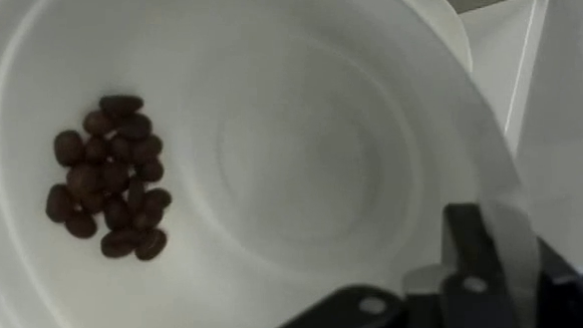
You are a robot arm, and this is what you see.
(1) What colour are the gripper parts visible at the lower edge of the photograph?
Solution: The gripper parts are mainly black.
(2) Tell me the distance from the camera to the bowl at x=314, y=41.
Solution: ~177 mm
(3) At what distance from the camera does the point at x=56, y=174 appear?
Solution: ~212 mm
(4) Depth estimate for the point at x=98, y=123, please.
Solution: ~207 mm
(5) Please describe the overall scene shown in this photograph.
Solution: The photograph looks down into a round, pale container with a cluster of small, dark, rounded items gathered on its left side. Black parts that appear to belong to the gripper are visible at the lower right. Pale surfaces can be seen beyond the container's rim at the upper right.
